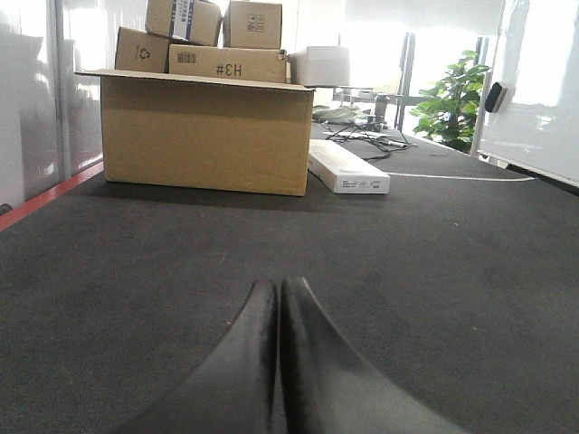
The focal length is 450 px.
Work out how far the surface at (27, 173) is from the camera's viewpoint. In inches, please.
35.1 in.
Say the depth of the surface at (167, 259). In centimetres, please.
62.5 cm.
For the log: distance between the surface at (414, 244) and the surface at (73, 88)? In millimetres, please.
861 mm.
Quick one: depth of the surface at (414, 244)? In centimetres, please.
76.1 cm.
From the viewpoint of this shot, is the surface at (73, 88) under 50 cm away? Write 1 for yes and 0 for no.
0
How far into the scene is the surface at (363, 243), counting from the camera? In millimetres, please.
743 mm.
